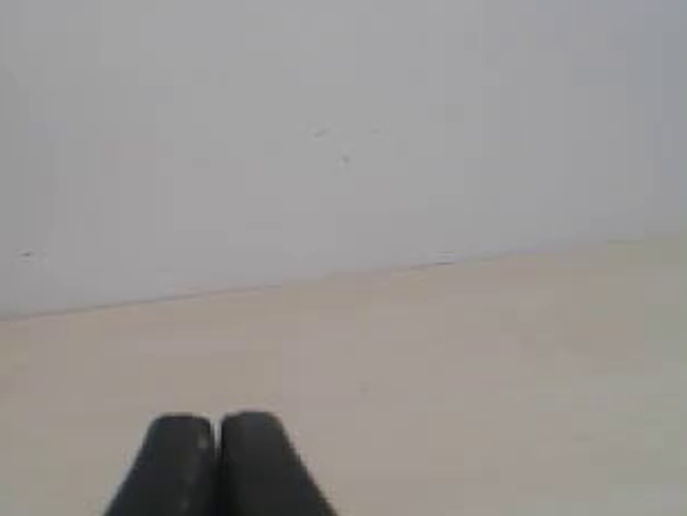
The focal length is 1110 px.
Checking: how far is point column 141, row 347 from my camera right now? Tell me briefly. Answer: About 64.7 cm.
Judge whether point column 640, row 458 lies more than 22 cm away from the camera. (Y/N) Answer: Y
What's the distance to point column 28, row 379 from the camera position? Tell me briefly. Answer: The depth is 62.2 cm.
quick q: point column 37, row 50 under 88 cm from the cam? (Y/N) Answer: Y
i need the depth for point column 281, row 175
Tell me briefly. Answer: 66.4 cm, roughly.
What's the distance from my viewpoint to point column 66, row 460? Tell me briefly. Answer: Roughly 54.6 cm.
